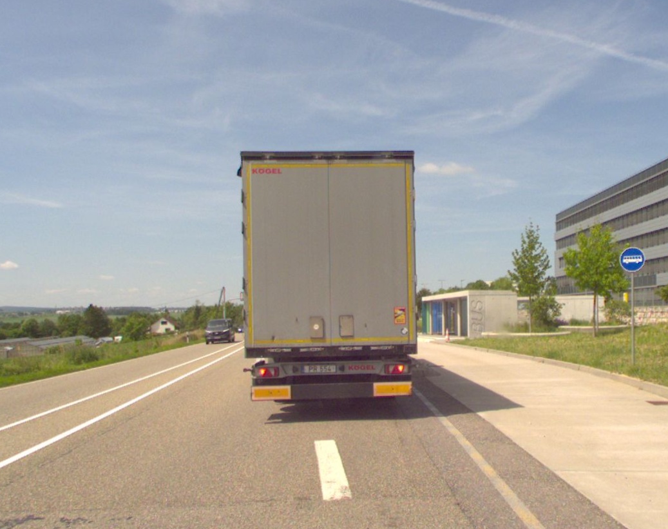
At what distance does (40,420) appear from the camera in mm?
10448

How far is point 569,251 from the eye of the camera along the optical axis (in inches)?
1020

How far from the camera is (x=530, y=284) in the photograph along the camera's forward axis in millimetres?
32742

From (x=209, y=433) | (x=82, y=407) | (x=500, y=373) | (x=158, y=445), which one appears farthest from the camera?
(x=500, y=373)

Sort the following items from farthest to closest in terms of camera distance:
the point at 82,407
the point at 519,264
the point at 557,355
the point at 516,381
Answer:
the point at 519,264, the point at 557,355, the point at 516,381, the point at 82,407

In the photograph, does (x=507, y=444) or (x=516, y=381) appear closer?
(x=507, y=444)

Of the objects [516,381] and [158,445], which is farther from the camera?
[516,381]

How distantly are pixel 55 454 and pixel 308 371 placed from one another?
346cm

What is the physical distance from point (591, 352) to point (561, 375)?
4385mm

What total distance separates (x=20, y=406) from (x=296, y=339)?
23.0 feet

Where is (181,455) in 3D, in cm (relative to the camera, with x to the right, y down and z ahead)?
(-172, 215, 711)

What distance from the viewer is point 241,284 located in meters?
9.02

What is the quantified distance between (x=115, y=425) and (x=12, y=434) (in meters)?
1.39

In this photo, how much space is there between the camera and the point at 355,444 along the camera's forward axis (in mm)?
7343

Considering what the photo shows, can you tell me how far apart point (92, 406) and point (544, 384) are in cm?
919

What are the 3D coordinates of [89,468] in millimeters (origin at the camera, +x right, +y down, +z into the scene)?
(-2564, 2143, 6666)

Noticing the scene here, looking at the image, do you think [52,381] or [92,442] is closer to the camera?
[92,442]

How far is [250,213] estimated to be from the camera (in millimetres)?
9293

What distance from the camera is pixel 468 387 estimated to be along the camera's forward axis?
13.1 m

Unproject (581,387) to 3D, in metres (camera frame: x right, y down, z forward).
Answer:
(5.21, 2.54, 12.59)

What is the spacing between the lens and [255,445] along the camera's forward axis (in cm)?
758

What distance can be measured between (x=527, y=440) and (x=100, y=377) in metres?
15.9

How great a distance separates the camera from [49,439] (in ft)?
28.3
